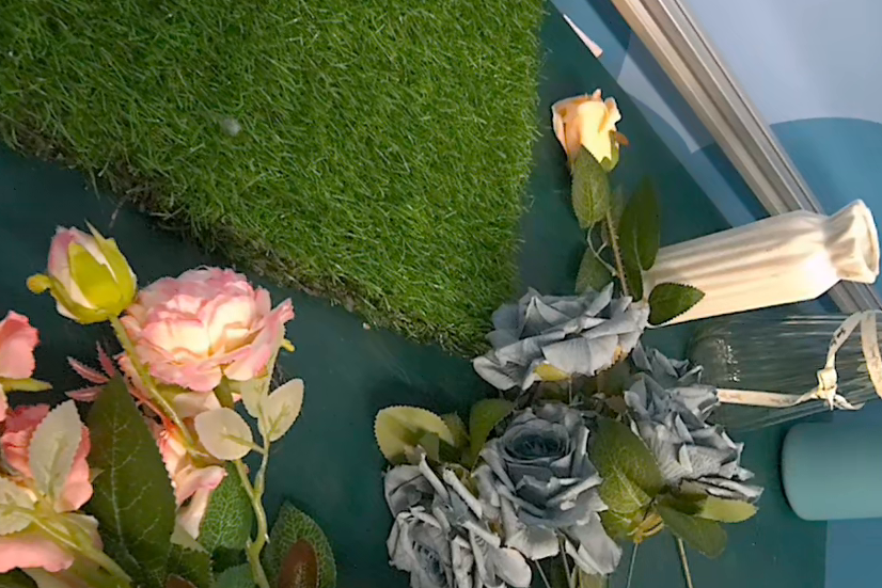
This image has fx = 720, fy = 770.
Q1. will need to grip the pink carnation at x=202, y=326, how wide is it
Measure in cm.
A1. 5.3

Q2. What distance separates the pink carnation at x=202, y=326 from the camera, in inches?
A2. 10.3

